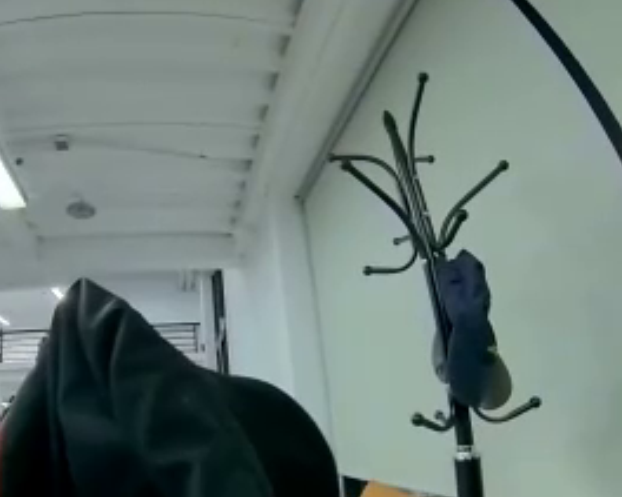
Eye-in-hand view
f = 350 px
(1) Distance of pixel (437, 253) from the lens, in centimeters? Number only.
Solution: 69.8
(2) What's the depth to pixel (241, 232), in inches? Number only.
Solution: 127.0
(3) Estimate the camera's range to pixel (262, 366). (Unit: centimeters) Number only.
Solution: 266.0
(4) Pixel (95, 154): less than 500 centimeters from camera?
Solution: Yep
